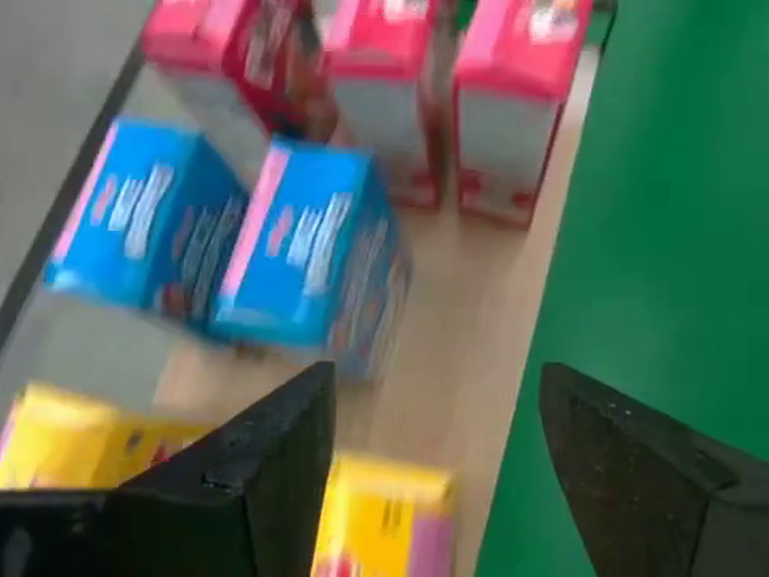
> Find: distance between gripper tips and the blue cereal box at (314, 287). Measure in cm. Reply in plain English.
Right now, the blue cereal box at (314, 287) is 7.2 centimetres from the gripper tips.
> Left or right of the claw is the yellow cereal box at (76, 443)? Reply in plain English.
With respect to the fingers, the yellow cereal box at (76, 443) is located on the left.
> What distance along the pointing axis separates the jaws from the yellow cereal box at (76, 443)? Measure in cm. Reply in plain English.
Along where the gripper points, the separation between its tips and the yellow cereal box at (76, 443) is 4.1 centimetres.
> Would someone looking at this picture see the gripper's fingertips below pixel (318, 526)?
No.
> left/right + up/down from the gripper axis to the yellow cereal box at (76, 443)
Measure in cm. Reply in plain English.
To center the yellow cereal box at (76, 443) on the tool axis, the gripper moves 11.1 centimetres to the left and 4.5 centimetres down.
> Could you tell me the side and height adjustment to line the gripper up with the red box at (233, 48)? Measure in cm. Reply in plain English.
The lateral and vertical move bringing the gripper in line with the red box at (233, 48) is 7.7 centimetres to the left and 7.8 centimetres up.
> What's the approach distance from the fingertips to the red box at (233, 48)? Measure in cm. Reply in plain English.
Looking down the gripper's axis, the fingertips are behind the red box at (233, 48) by 13.9 centimetres.
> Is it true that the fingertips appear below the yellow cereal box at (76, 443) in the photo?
No.
